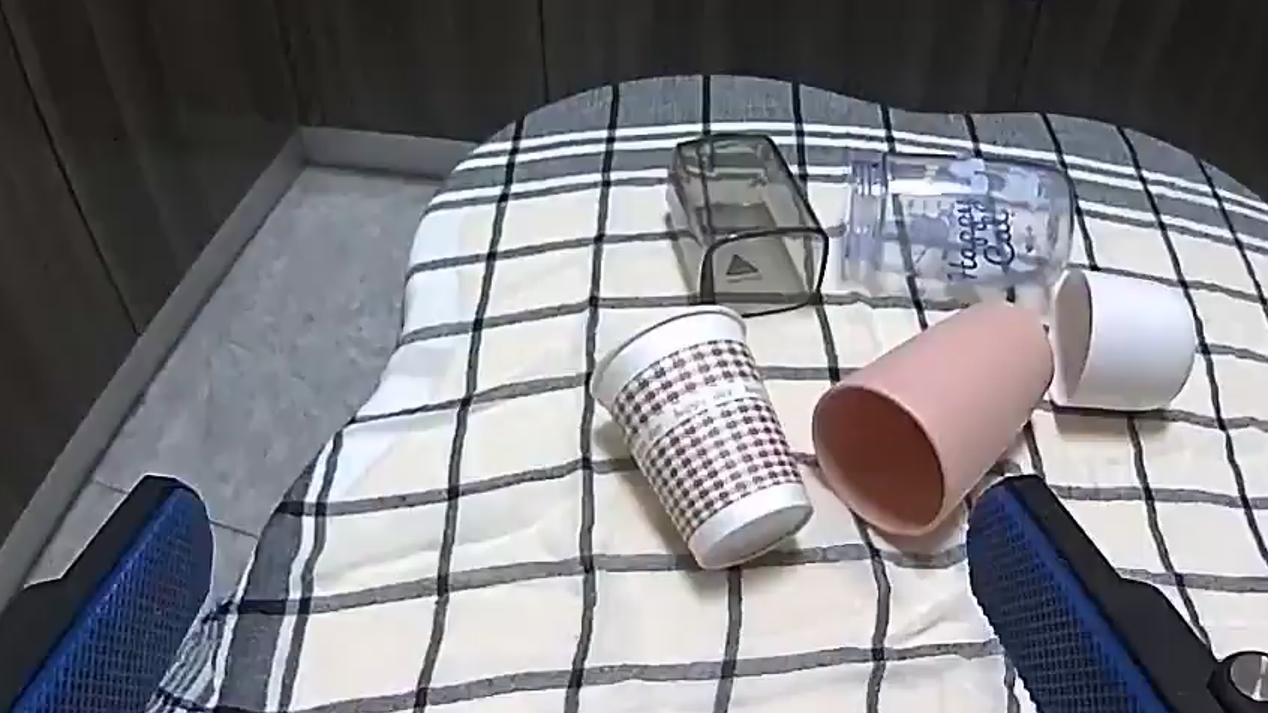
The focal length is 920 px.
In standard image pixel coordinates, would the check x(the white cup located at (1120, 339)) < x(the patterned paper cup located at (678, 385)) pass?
no
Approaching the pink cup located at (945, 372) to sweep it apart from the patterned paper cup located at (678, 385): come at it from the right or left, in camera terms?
left
